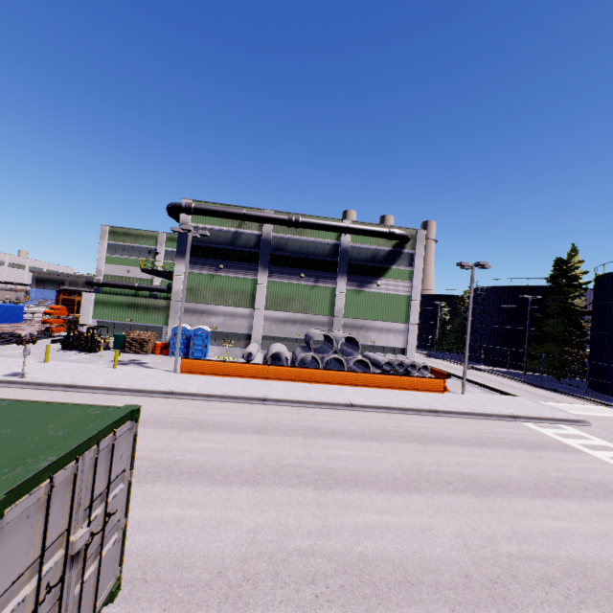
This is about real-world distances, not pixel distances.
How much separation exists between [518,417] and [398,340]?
1418cm

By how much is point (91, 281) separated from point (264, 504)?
4610 cm

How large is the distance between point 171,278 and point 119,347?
39.2 feet

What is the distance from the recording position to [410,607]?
18.1 ft

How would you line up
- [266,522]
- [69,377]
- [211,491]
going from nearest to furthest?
1. [266,522]
2. [211,491]
3. [69,377]

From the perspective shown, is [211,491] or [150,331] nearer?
[211,491]

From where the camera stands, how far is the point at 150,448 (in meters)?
10.5

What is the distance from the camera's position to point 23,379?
15969mm

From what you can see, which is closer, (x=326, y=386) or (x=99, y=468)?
(x=99, y=468)

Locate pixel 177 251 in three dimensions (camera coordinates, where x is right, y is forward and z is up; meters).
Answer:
(-12.50, 29.73, 5.34)

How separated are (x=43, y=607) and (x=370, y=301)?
100 feet

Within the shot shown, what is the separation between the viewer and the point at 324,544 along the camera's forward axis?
269 inches

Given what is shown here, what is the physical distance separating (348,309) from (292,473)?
2284 cm

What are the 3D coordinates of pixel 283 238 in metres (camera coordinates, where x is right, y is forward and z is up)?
(-2.28, 31.11, 6.95)

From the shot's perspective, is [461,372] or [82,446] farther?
[461,372]

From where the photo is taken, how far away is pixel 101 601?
3.63 meters

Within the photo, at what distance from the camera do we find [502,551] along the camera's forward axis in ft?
23.5

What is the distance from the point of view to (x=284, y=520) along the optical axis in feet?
24.6

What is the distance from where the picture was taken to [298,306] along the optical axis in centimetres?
3103

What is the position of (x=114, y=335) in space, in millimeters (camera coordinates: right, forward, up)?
(-17505, 27938, -2663)

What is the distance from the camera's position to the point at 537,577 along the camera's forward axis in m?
6.50

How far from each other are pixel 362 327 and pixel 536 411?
51.2ft

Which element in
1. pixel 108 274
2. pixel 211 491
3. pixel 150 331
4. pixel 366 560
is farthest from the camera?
pixel 108 274
